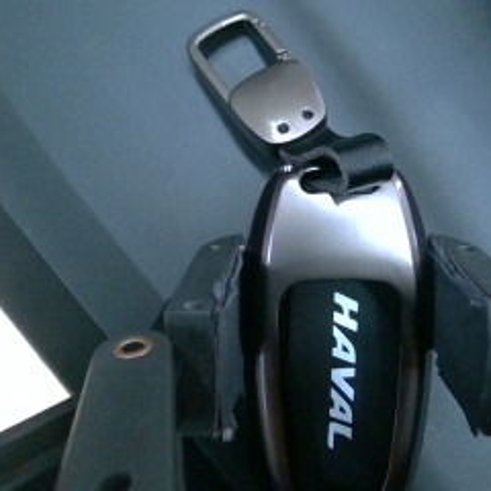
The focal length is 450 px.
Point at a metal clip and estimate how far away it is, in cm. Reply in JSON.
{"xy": [275, 103], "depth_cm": 10.9}
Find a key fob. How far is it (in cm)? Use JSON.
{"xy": [332, 322], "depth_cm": 8.7}
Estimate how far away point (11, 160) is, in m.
0.116
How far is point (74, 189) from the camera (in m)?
0.116
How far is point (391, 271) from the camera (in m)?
0.088
